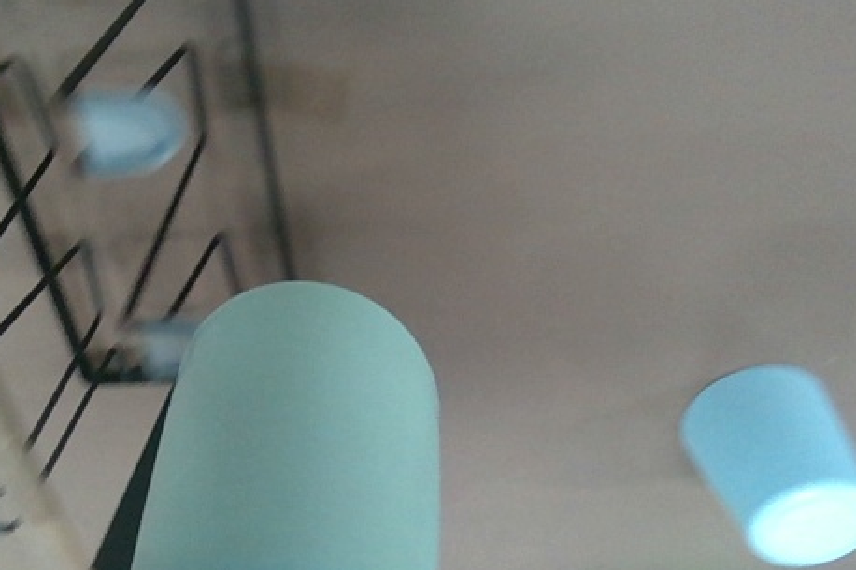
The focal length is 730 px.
Q: How far away does the light blue cup sit from the point where this was shot?
A: I'd say 342 mm.
Q: Measure the light blue cup for me, longest side.
A: Best guess, 102 mm.
Q: Can you tell whether the light blue cup is broader than 100 mm? (Y/N)
A: N
